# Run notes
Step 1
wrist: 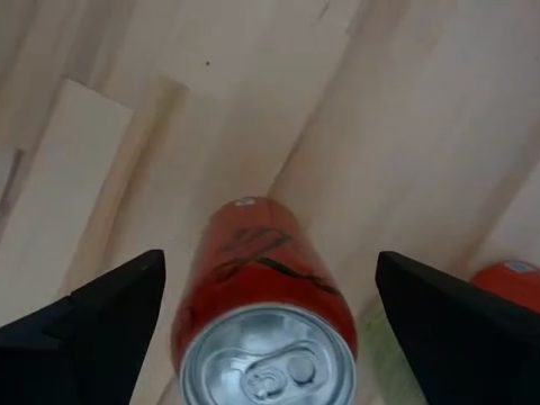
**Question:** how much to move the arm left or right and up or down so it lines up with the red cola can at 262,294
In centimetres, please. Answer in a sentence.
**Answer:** To center the red cola can at 262,294 on the tool axis, the gripper moves 0.4cm left and 0.4cm down.

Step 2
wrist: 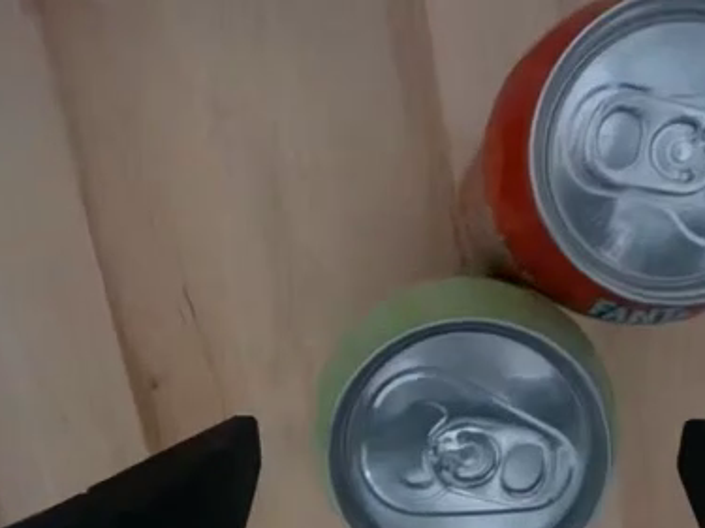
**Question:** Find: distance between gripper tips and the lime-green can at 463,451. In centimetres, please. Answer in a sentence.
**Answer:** The separation between the fingertips and the lime-green can at 463,451 measures 0.6cm.

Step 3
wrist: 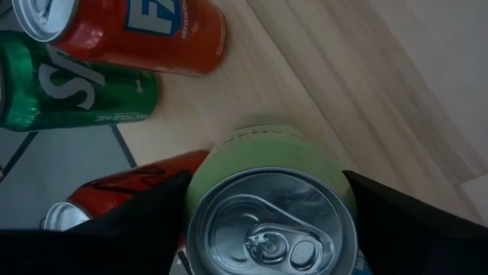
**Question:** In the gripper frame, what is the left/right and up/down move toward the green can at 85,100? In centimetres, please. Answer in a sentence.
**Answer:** The lateral and vertical move bringing the gripper in line with the green can at 85,100 is 12.6cm left and 2.2cm up.

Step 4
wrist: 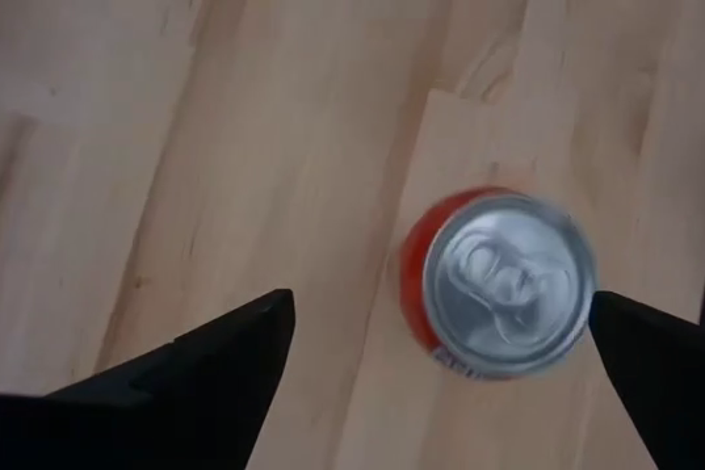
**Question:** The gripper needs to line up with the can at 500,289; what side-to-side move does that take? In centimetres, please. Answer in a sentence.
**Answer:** Laterally, the can at 500,289 lies away from the gripper tips by 1.8cm right.

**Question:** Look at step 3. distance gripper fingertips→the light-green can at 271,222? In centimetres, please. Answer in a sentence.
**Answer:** From the end effector fingertips to the light-green can at 271,222 it is 3.0cm.

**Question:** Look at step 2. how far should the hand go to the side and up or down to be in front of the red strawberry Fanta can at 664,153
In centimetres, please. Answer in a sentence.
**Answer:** The in-plane displacement between the gripper axis and the red strawberry Fanta can at 664,153 amounts to 3.3cm right and 5.1cm up.

